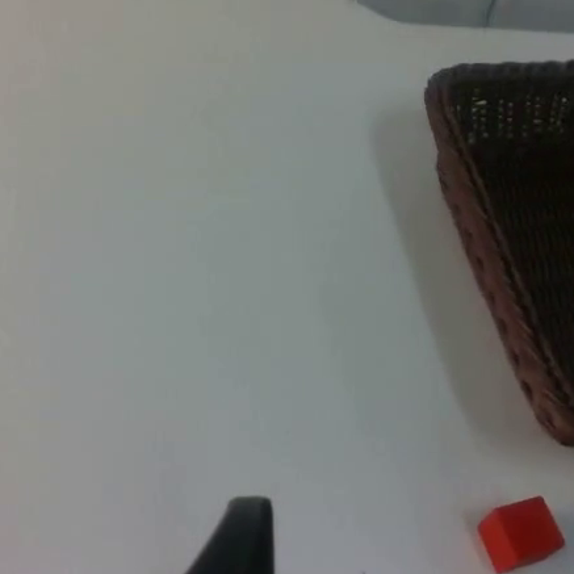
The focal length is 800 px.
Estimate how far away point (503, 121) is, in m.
0.611
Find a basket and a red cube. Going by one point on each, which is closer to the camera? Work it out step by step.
Basket: at (482, 248), depth ≈ 51.9 cm
Red cube: at (522, 533), depth ≈ 42.2 cm
Compare the depths: 42.2 < 51.9
Answer: red cube
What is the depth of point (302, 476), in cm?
45.3
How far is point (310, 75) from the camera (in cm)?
64.4
